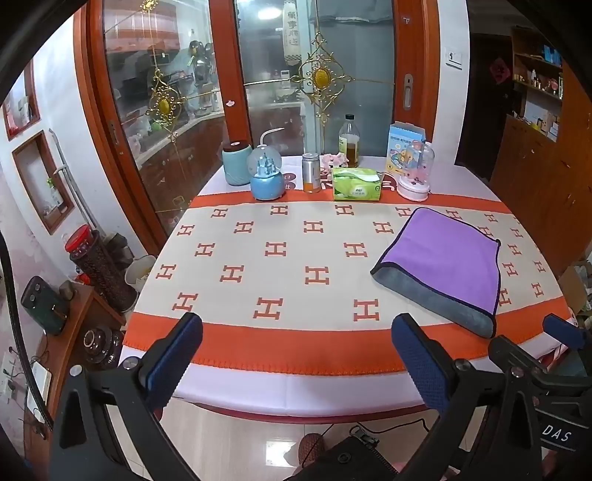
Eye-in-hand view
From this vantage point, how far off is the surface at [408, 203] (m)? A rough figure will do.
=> I'd say 0.60 metres.
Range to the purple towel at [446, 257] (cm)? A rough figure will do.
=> The camera is 44 centimetres from the purple towel at [446, 257].
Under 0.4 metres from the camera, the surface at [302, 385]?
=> yes
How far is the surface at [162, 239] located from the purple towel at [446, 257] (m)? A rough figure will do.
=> Looks like 1.52 metres.
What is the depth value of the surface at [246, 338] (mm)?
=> 359 millimetres.
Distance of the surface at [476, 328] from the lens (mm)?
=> Maybe 304 millimetres.
